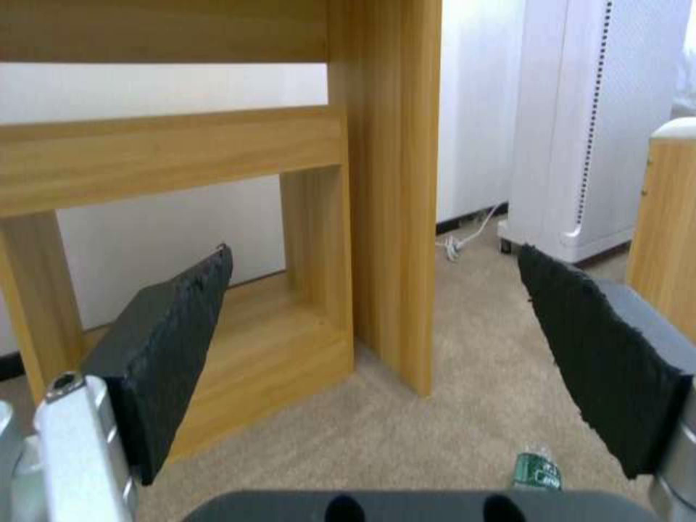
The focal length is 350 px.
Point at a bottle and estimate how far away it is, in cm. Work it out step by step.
Location: (537, 471)
Endpoints: (515, 466), (558, 468)
Span in the image = √((558 - 515)² + (468 - 466)²) = 43 px
Physical span ≈ 6.6 cm
Distance = focal length · physical span / span in the image = 350 · 6.6 / 43 = 53.7 cm
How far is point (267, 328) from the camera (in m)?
0.847
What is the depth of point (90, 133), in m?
0.501
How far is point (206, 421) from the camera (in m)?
0.689
